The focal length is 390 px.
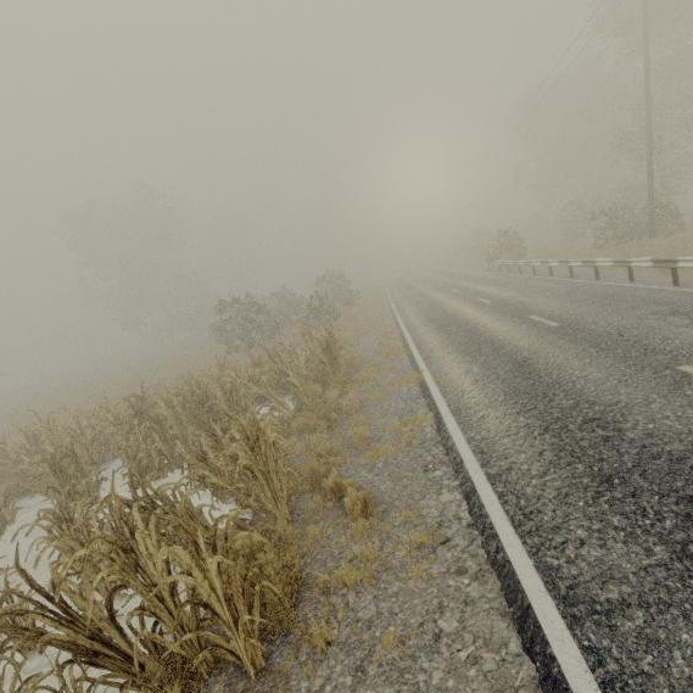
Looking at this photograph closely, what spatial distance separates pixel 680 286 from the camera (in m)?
10.8

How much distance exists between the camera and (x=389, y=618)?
3691 mm

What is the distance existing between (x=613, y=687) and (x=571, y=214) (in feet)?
113

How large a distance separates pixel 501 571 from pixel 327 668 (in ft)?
5.77

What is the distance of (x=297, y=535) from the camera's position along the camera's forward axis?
5.25 meters

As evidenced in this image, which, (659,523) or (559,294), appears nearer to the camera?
(659,523)

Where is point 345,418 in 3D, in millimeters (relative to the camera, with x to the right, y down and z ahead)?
(-10, 1590, 8752)

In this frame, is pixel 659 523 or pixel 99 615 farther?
pixel 99 615

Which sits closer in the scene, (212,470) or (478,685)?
(478,685)

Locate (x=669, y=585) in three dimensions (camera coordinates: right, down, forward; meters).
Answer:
(2.46, 1.82, 2.92)

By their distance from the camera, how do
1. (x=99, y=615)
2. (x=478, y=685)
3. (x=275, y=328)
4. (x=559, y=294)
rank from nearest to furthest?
1. (x=478, y=685)
2. (x=99, y=615)
3. (x=559, y=294)
4. (x=275, y=328)

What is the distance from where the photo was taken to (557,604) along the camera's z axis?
3114mm

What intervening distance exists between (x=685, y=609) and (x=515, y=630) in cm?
120

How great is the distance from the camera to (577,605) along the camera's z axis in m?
3.04

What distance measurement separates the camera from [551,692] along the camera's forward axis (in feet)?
8.71

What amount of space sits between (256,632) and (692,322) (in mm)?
9143

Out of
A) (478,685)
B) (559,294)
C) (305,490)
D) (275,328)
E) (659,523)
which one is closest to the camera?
(478,685)

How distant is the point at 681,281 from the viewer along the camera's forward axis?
1133 centimetres

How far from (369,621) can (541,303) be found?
38.5 ft

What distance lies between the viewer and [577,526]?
3.73m

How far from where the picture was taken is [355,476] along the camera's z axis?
6.32 m

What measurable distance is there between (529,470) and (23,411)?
3073cm
